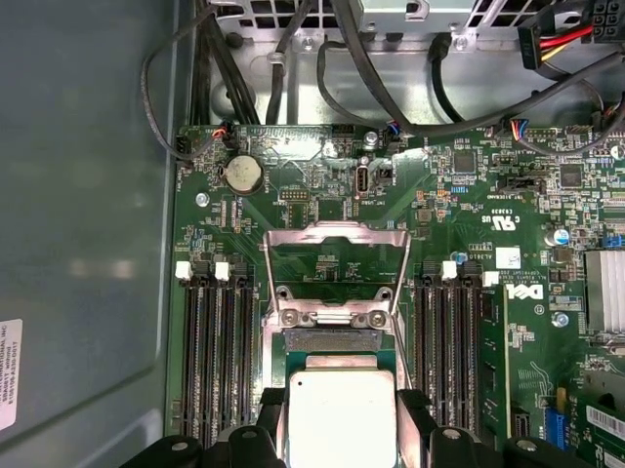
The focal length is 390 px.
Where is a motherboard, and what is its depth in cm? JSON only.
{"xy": [484, 241], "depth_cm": 21.0}
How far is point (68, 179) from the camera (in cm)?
13.5
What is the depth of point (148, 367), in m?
0.20
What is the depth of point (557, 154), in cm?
20.1
